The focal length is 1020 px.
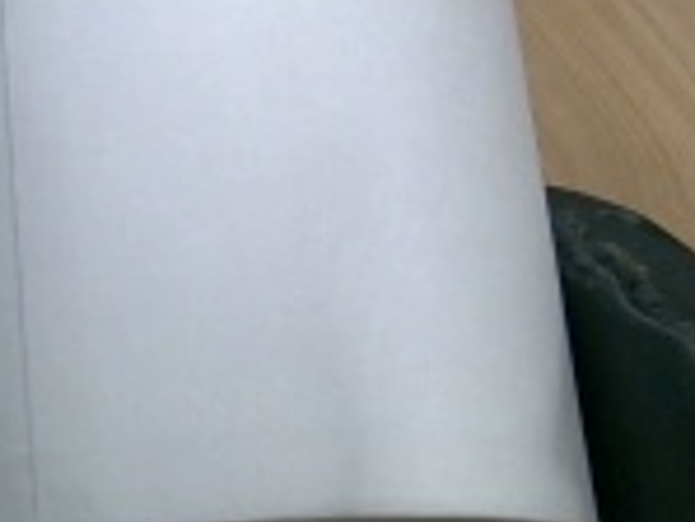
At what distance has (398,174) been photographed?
7.6 cm

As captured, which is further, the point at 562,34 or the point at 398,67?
the point at 562,34

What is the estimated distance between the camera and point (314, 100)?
74 millimetres

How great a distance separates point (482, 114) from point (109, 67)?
3.0 centimetres

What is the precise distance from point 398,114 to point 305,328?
0.059ft

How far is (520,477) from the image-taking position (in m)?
0.076

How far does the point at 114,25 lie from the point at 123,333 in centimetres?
2.3

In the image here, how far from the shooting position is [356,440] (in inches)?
2.75

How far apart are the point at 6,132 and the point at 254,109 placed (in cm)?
1.9

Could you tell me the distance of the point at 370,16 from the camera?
0.078 meters

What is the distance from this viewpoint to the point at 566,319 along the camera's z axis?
0.289 feet

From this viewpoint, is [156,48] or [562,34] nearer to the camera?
[156,48]

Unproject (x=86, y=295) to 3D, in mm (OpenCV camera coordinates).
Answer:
(-18, 3, 69)

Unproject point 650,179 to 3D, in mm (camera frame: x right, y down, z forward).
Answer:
(77, -22, 288)

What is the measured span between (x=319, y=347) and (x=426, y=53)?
25mm

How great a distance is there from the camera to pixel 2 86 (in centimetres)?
7.3

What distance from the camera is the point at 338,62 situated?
7.5 centimetres

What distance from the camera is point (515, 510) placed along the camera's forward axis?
7.5cm

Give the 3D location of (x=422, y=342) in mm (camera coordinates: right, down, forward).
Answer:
(5, 6, 74)

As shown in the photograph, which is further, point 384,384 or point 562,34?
point 562,34

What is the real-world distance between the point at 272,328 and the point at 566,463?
1.00 inches
